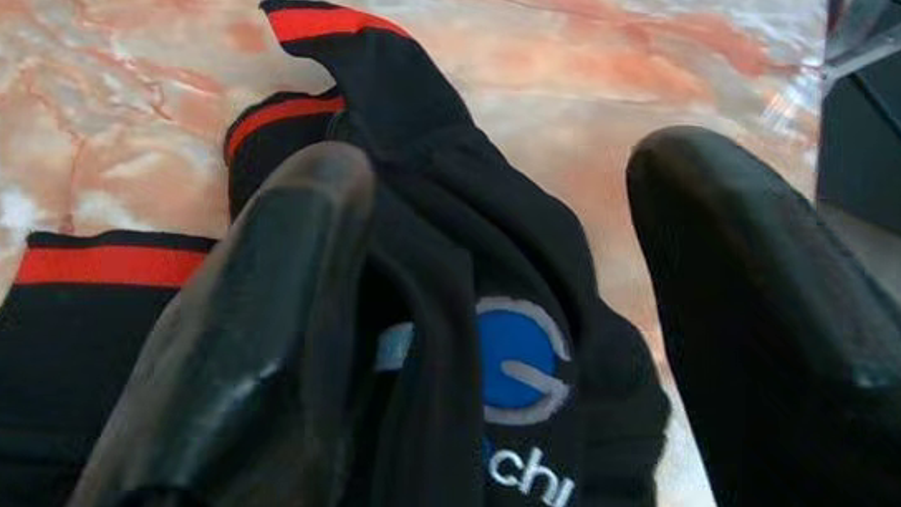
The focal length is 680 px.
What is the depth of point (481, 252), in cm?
18.4
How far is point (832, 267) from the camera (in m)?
0.062
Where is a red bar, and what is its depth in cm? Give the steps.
Location: (292, 24)
Edge pixels: (272, 26), (387, 21)
Apparent size = sqrt((387 - 272)^2 + (26 - 21)^2) = 115 px
Physical size: about 4.4 cm
Depth = focal length * physical size / apparent size = 680 * 4.4 / 115 = 26.0 cm
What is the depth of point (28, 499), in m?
0.165
